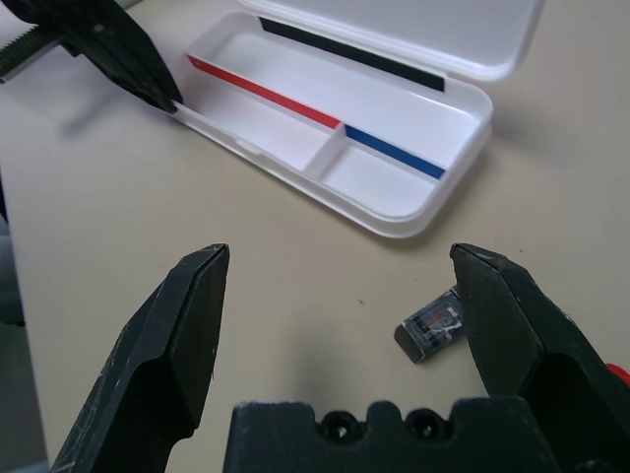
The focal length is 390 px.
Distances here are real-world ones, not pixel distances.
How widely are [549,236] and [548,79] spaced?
11.1cm

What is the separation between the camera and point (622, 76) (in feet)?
0.738

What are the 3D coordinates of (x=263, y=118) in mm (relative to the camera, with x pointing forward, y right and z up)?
(240, -29, 73)

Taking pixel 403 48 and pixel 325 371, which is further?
pixel 403 48

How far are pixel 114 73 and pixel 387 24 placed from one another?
17.0 centimetres

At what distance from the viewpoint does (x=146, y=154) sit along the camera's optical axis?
0.777 feet

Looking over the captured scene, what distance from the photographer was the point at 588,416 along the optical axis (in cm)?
6.9

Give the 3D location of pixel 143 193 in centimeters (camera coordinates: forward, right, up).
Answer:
(22.1, -9.6, 2.4)

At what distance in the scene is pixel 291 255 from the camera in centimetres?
19.2

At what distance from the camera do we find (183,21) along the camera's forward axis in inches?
12.10

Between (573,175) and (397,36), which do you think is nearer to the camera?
(573,175)

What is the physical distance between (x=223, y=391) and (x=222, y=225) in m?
0.084

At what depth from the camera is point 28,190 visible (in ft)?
0.766

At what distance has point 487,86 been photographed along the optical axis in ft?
0.773

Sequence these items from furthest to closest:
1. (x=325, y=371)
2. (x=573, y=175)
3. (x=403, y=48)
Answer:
(x=403, y=48) > (x=573, y=175) > (x=325, y=371)

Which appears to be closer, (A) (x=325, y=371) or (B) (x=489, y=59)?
(A) (x=325, y=371)

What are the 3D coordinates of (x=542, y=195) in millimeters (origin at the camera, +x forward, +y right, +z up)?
(193, 117, 20)

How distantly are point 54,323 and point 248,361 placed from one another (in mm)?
99

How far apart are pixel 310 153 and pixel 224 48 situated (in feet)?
0.407

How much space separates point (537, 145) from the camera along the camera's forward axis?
208 mm

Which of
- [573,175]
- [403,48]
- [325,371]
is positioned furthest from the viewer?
[403,48]

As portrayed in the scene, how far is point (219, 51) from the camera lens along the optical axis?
0.279 m

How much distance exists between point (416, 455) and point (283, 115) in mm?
216
